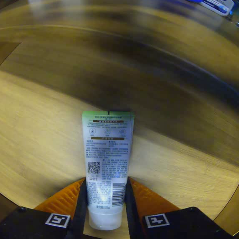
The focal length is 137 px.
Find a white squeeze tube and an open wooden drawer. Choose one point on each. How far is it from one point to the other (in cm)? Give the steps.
White squeeze tube: at (106, 163), depth ≈ 13.2 cm
Open wooden drawer: at (14, 138), depth ≈ 14.4 cm
Offset in the image plane ≈ 12.0 cm
Depth offset = 14.4 - 13.2 = 1.2 cm
Straight-line distance = sqrt(offset in the image plane^2 + depth offset^2) = sqrt(12.0^2 + 1.2^2) = 12.1 cm
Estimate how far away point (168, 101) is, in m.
0.15
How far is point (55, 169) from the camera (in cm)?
14.2
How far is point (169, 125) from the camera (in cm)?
15.0
